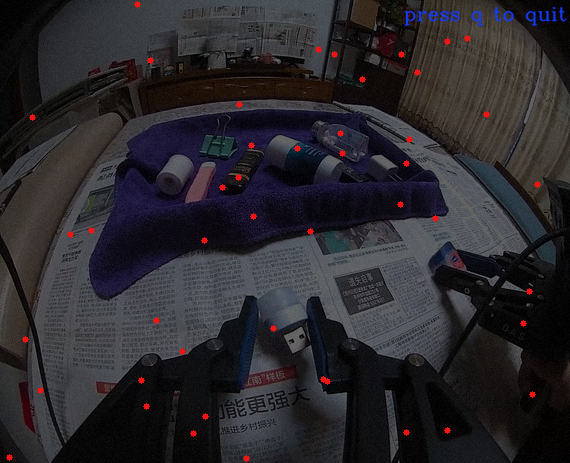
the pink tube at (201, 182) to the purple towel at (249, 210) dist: 74 millimetres
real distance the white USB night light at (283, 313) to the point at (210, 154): 213 millimetres
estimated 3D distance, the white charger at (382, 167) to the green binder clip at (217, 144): 198 millimetres
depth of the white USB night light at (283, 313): 108 millimetres
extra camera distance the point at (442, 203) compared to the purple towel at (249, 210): 88 millimetres
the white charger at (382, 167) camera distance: 226 millimetres
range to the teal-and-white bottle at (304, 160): 197 millimetres
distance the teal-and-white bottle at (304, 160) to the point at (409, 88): 2974 millimetres
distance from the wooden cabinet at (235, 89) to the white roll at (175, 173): 1966 millimetres
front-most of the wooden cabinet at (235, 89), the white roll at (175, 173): The white roll
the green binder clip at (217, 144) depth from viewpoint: 235 millimetres
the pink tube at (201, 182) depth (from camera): 187 millimetres
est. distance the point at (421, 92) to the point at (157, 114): 2839 millimetres
